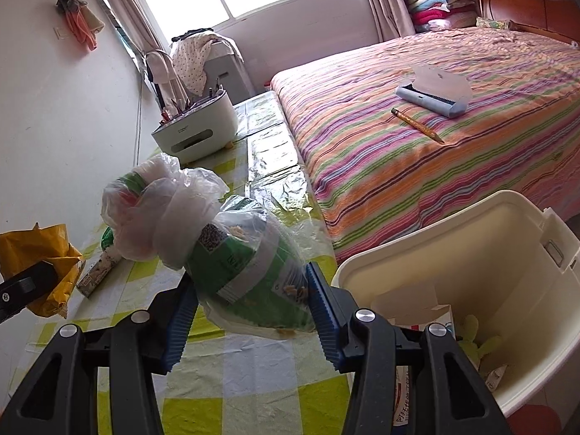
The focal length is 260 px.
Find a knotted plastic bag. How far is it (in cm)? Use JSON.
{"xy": [244, 266], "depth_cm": 9.7}
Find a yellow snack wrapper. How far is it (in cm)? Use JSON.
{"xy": [35, 249], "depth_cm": 11.7}
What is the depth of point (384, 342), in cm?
6.1
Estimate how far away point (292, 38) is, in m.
2.244
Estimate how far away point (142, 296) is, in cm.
28.4
